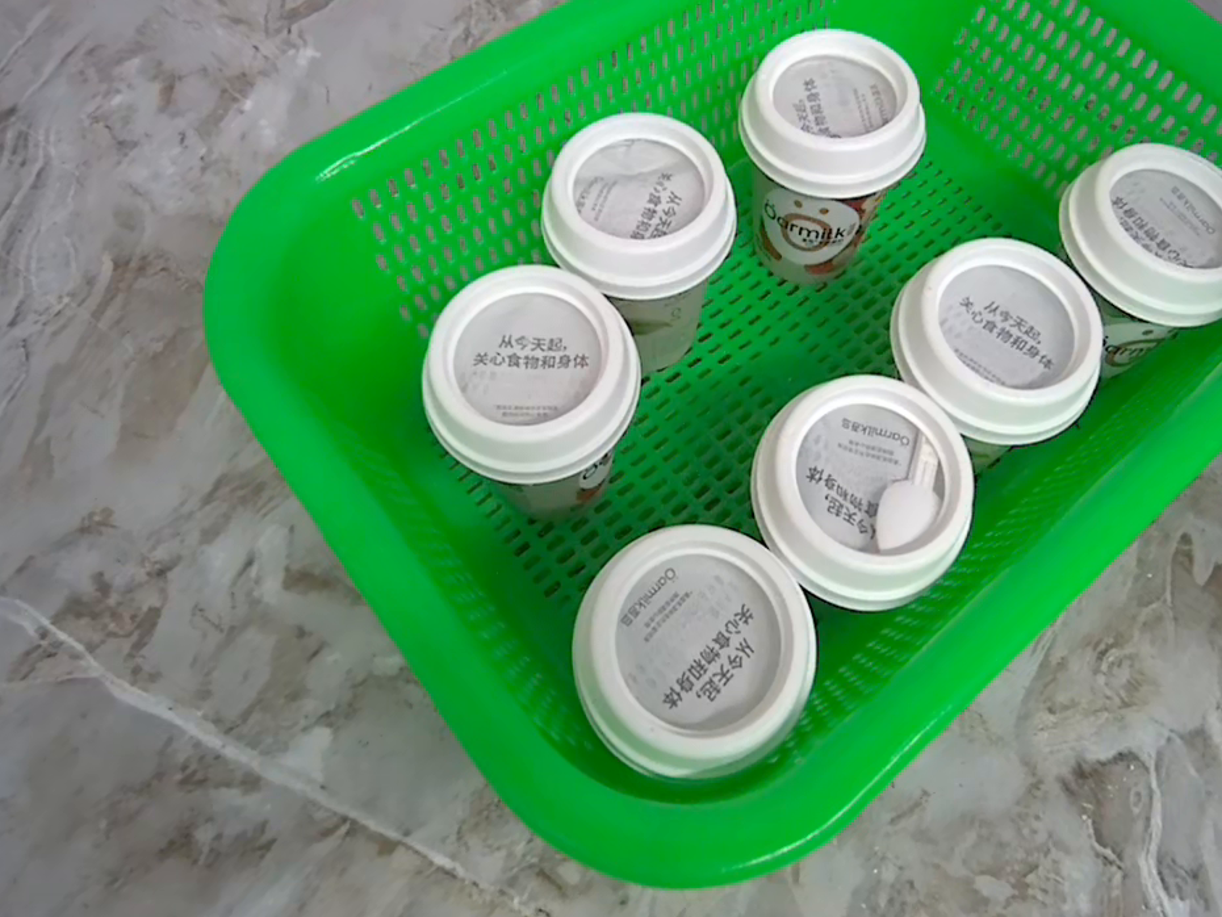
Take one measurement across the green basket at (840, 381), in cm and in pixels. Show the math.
Real size ≈ 26.5 cm
Edge pixels: (499, 38), (1065, 607)
Size in the image = √((1065 - 499)² + (607 - 38)²) = 803 px
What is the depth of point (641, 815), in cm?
22.4
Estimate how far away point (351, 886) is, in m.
0.298
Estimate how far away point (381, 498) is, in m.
0.264
